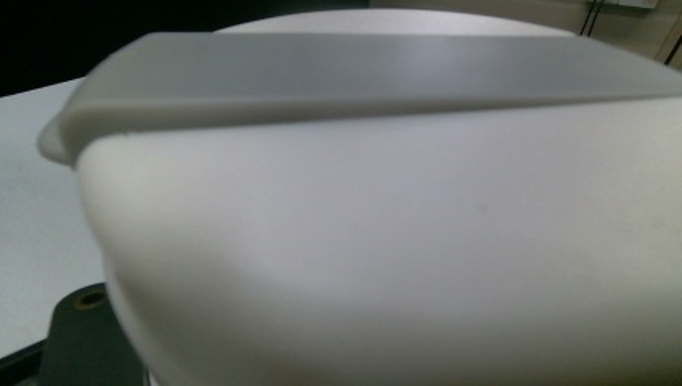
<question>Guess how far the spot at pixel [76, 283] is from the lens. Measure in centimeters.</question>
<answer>15.8 cm</answer>
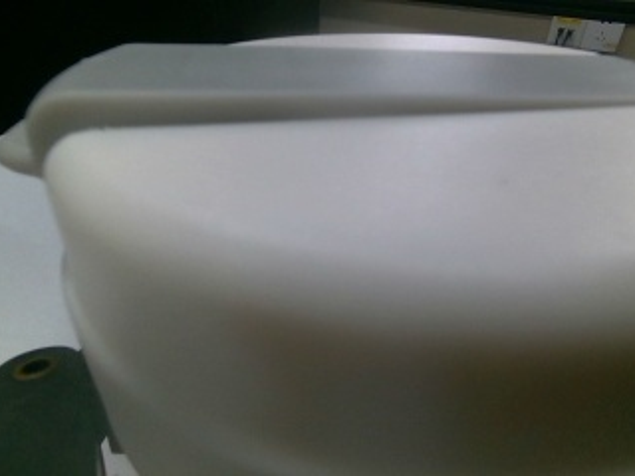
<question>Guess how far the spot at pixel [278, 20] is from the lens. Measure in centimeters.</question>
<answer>111.2 cm</answer>
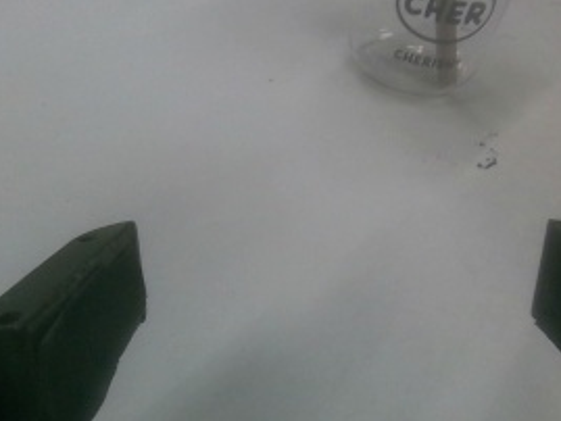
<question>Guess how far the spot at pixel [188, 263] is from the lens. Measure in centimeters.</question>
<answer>16.3 cm</answer>
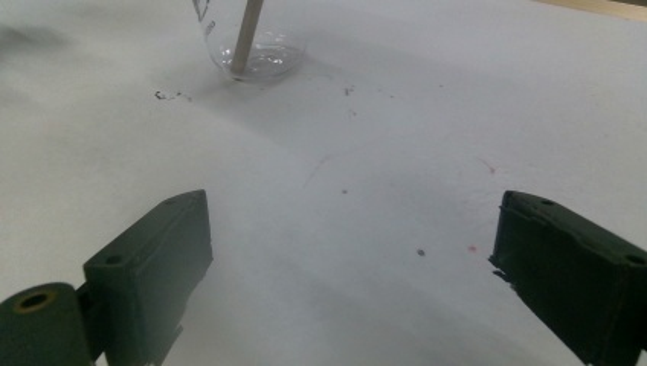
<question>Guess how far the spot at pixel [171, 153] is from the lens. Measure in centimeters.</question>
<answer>18.8 cm</answer>
